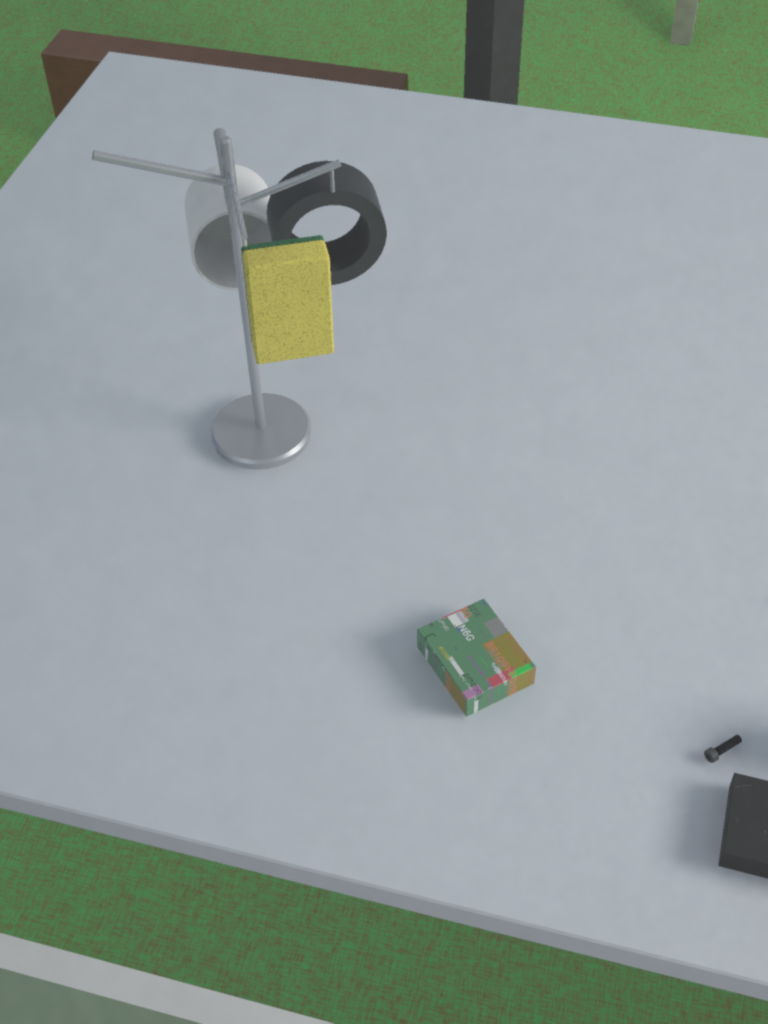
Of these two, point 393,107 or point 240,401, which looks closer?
point 240,401

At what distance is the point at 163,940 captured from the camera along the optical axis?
200.9 centimetres

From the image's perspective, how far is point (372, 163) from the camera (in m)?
1.725

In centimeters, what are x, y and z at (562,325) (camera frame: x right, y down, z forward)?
(20.5, -21.4, 150.4)

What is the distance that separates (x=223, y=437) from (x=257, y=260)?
347mm

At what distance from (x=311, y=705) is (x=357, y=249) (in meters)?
0.434

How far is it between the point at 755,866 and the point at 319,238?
0.616 metres

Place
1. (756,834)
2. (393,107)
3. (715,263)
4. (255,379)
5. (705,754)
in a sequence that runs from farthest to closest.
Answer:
(393,107)
(715,263)
(255,379)
(705,754)
(756,834)

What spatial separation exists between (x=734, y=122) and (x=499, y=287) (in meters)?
2.210

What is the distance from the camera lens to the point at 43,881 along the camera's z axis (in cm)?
207.6

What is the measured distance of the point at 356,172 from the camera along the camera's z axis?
1.222 m

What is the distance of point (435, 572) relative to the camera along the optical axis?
4.157 ft

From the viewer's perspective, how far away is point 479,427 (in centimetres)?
139.7

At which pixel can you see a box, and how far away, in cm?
[475,657], 116.6 cm

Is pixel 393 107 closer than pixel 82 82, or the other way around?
pixel 393 107

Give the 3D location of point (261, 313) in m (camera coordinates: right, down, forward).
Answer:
(-0.102, -0.165, 1.088)

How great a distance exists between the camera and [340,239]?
1.281 metres

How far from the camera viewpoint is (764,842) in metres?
1.048
